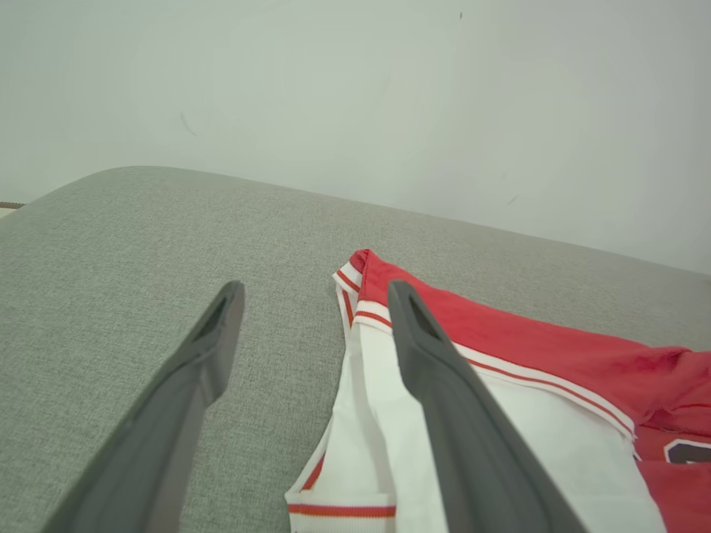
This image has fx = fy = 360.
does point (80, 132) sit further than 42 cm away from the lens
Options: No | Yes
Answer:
Yes
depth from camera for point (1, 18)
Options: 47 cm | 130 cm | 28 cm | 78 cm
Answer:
47 cm
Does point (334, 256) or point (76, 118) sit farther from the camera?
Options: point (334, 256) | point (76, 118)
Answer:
point (76, 118)
